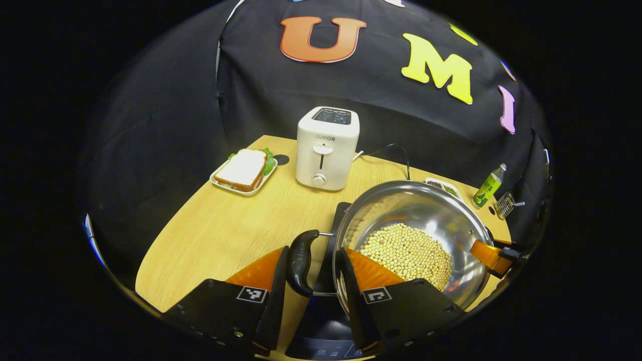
Estimate the true distance between the sandwich plate at x=244, y=171 and the white toaster at x=327, y=148. Answer: around 6.7 inches
how much farther is the white toaster at x=327, y=148 compared to the spot at pixel x=423, y=213 Answer: around 2.4 inches
I want to know how far the spot at pixel x=307, y=174 is from the spot at pixel x=261, y=114. Answer: around 16.0 inches
The sandwich plate at x=244, y=171 — depth? Answer: around 11.7 inches
In terms of distance from the camera, by what margin does the spot at pixel x=261, y=114 exceed the spot at pixel x=346, y=131? Answer: around 11.0 inches
Which one is farther, camera-wise: the spot at pixel x=307, y=174 or the spot at pixel x=402, y=254? Answer: the spot at pixel x=307, y=174
What's the z-distance of the spot at pixel x=333, y=95 from the camera? Answer: around 18.8 inches
How far back from the lens is the spot at pixel x=442, y=212? Answer: around 8.1 inches
